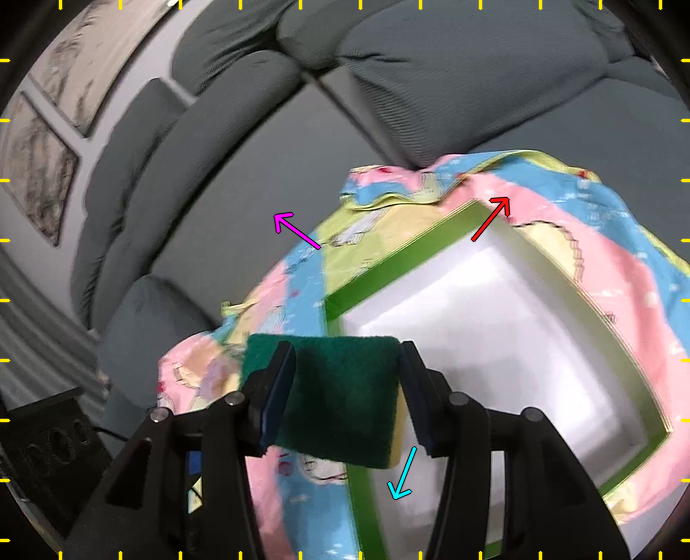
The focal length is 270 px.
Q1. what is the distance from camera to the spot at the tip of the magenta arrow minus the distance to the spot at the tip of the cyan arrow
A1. 484 millimeters

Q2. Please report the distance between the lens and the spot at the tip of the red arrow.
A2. 295 millimeters

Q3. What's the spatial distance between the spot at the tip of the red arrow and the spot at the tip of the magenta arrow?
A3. 540 millimeters

